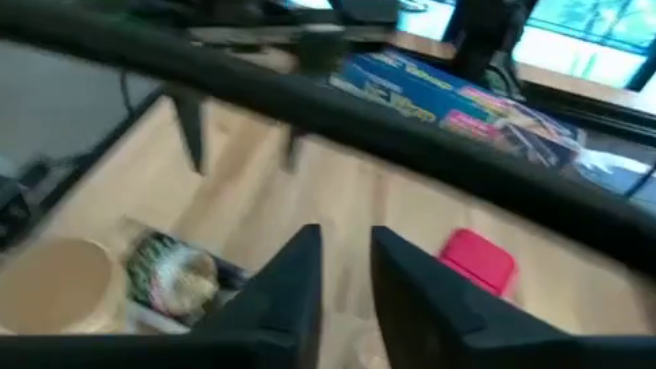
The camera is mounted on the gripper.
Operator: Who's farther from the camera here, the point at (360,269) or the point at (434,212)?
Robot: the point at (434,212)
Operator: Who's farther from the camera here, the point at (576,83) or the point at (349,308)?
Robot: the point at (576,83)
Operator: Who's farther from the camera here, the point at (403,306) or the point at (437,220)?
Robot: the point at (437,220)
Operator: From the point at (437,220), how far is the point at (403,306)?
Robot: 371 millimeters
